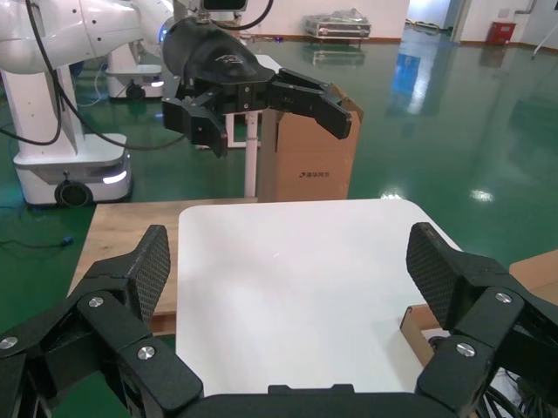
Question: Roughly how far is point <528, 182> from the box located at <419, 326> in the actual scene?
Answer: 2.72 m

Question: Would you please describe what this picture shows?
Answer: A view past black gripper fingers shows a white tabletop, a white robot arm with a black gripper, cardboard boxes and a shiny green floor.

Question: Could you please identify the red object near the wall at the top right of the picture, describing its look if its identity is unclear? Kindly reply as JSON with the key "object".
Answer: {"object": "red box-shaped item"}

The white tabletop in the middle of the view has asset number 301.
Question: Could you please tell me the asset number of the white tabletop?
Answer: 301

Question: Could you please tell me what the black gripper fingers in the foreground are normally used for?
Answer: Grasping and holding objects

